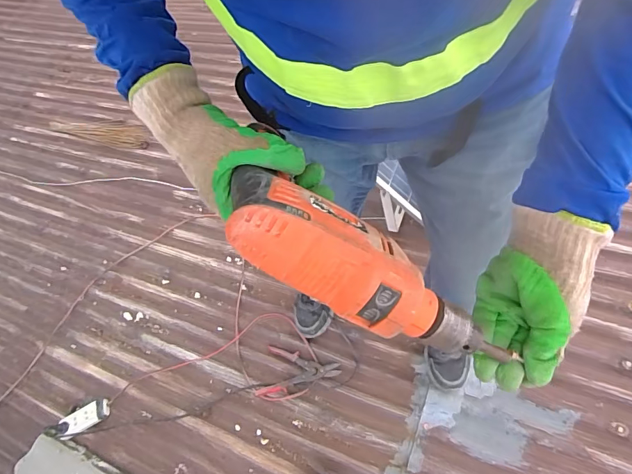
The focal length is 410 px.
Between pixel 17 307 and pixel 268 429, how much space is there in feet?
3.662

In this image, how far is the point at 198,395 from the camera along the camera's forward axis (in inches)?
46.91

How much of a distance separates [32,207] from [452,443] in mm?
1943

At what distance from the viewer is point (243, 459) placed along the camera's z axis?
3.556 feet

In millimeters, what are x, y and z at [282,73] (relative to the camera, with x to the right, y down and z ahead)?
(-27, -132, 328)

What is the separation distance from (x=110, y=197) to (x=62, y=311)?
504 millimetres

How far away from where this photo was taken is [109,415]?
121.2cm

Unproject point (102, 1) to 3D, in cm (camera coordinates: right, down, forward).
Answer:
(-17.9, -19.8, 34.0)

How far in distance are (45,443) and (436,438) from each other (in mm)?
1131

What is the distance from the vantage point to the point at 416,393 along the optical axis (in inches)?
42.30

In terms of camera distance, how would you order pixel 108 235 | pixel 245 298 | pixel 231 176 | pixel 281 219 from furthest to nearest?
pixel 108 235
pixel 245 298
pixel 231 176
pixel 281 219

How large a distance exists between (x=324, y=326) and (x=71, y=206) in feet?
4.236

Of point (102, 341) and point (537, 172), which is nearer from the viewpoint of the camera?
point (537, 172)

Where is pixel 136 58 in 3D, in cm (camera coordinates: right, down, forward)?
(-15.2, -15.2, 34.5)

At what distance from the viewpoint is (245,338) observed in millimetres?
1256

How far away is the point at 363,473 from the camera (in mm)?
1000

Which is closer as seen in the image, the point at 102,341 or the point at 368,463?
the point at 368,463

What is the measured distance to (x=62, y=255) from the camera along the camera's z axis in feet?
5.366

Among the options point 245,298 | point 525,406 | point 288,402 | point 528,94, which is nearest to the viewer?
point 528,94

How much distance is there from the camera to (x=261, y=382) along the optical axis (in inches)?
46.19

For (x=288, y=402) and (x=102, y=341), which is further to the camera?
(x=102, y=341)

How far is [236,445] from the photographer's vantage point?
1.084 metres

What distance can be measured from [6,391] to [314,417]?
107.5 cm
